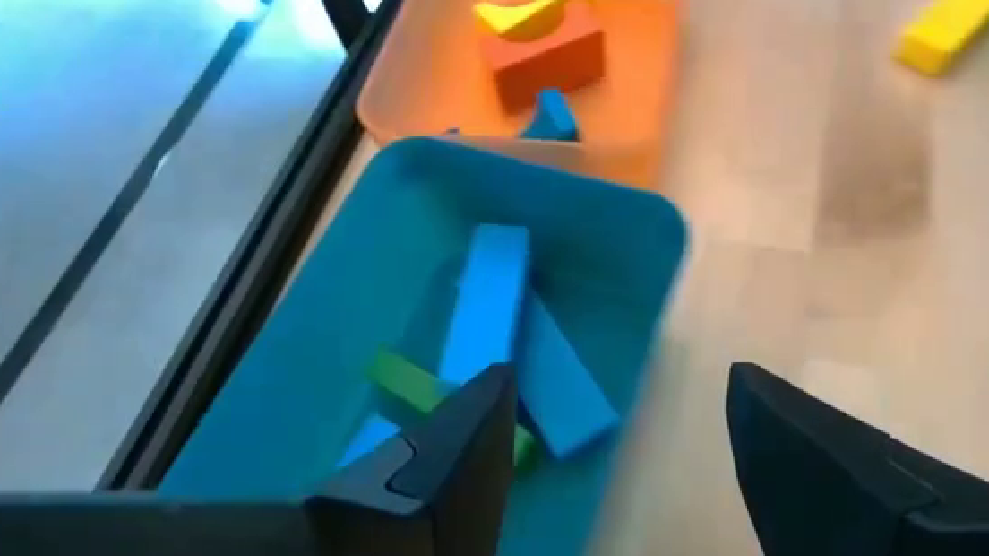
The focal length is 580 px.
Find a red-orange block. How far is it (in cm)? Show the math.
Position in the image: (547, 54)
Edge pixels: (495, 76), (603, 33)
Apparent size = √((603 − 495)² + (76 − 33)²) = 116 px
True size ≈ 6.1 cm
Distance from the camera = focal length × true size / apparent size = 580 × 6.1 / 116 = 30.5 cm
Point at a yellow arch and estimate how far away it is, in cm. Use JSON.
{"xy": [536, 8], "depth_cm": 30.7}
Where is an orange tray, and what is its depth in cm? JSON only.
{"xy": [627, 72], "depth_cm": 31.9}
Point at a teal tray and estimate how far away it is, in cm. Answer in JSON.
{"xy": [332, 377], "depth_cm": 23.1}
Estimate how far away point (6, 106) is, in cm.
175.8
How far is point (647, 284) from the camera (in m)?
0.238
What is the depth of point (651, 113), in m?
0.304
